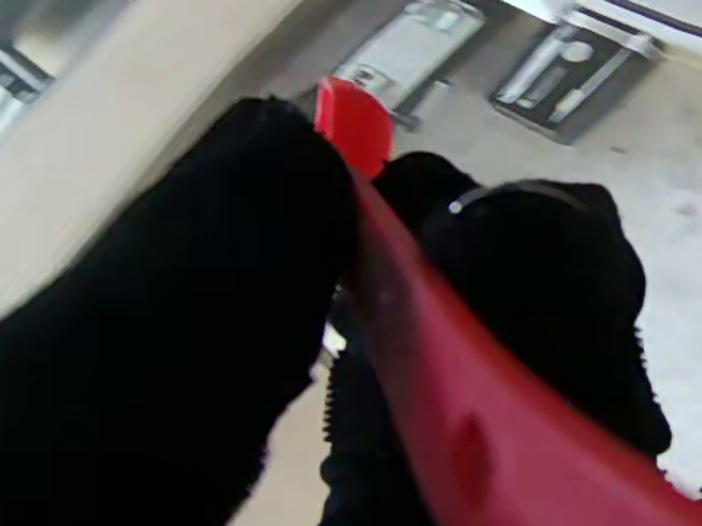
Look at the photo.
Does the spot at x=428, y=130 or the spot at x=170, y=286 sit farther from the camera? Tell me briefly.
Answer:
My answer is the spot at x=428, y=130.
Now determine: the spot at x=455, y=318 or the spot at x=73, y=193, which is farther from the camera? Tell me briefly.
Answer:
That's the spot at x=73, y=193.
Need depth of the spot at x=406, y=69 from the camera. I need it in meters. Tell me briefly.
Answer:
Roughly 0.649m from the viewpoint.
